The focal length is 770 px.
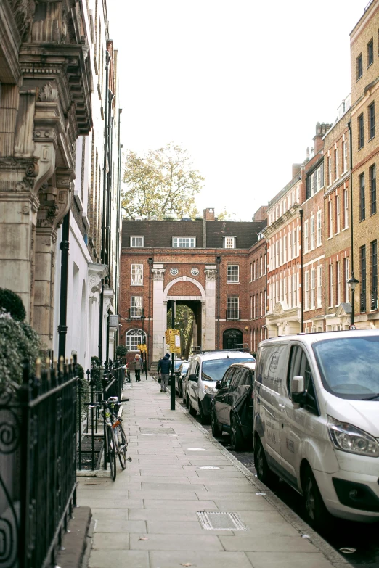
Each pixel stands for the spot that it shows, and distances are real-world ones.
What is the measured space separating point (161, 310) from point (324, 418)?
69.5 metres

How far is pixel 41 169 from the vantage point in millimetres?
9773

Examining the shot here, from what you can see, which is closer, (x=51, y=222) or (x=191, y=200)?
(x=51, y=222)

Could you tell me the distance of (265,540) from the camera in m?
7.00

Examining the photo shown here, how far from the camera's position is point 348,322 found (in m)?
42.8

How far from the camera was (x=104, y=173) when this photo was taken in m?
31.6

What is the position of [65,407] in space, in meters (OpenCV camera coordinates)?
(-0.93, 0.93, 5.77)

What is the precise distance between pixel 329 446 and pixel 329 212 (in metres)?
42.7

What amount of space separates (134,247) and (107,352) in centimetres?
4322

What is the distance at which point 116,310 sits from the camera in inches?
2297

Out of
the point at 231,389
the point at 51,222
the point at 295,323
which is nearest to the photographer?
the point at 51,222

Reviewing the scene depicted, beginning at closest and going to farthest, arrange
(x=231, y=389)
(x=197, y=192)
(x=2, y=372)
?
(x=2, y=372) < (x=231, y=389) < (x=197, y=192)

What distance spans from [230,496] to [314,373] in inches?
86.8

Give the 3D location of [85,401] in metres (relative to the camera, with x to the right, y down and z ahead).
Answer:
(-2.00, 2.25, 14.66)

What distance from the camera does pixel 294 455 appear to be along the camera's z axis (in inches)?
327

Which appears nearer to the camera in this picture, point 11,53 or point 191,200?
point 11,53

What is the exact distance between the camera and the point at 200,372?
2173 centimetres

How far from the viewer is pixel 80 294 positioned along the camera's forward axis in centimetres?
1942

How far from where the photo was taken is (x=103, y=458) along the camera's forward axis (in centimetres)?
1195

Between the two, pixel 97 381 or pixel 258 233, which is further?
pixel 258 233

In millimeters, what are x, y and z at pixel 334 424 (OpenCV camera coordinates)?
(1358, 1321, 7180)

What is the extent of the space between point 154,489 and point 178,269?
6856 cm

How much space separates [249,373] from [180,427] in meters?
5.66
